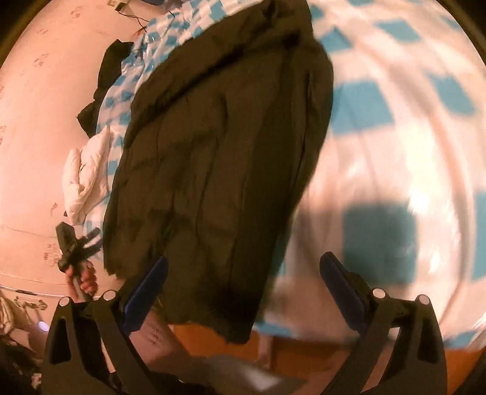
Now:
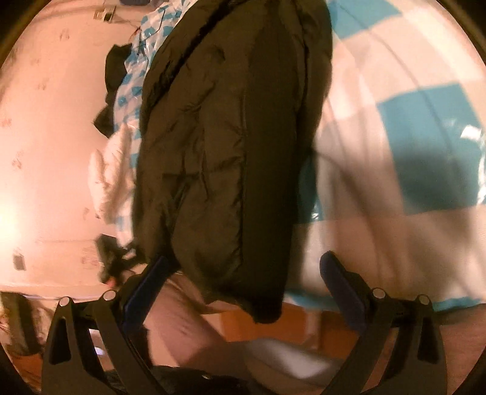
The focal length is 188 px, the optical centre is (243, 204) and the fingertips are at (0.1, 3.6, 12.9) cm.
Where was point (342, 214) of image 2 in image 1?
[301, 273]
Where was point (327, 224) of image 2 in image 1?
[290, 279]
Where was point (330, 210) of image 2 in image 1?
[293, 269]
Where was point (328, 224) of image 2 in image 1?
[290, 280]
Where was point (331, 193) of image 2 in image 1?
[295, 258]
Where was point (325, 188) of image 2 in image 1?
[291, 255]
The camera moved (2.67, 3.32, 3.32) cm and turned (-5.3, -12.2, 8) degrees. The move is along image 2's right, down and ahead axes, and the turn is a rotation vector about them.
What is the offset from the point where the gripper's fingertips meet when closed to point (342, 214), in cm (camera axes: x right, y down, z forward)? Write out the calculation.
Match in image 1: (301, 273)
Lens distortion: too large to triangulate
Depth ≈ 12.0 cm
Right of the camera ≈ 7.0 cm
Down from the camera ≈ 0.7 cm
From the fingertips = (right, down, depth) − fingertips = (7.0, 0.7, 12.0) − (0.1, 3.6, 12.9) = (6.9, -2.9, -0.9) cm
Between the fingers? no
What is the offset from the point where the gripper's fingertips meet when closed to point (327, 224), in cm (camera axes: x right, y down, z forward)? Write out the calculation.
Match in image 1: (290, 279)
Lens distortion: too large to triangulate
Depth ≈ 13.0 cm
Right of the camera ≈ 6.3 cm
Down from the camera ≈ 1.5 cm
From the fingertips = (right, down, depth) − fingertips = (6.3, 1.5, 13.0) − (0.1, 3.6, 12.9) = (6.2, -2.1, 0.1) cm
Between the fingers? no
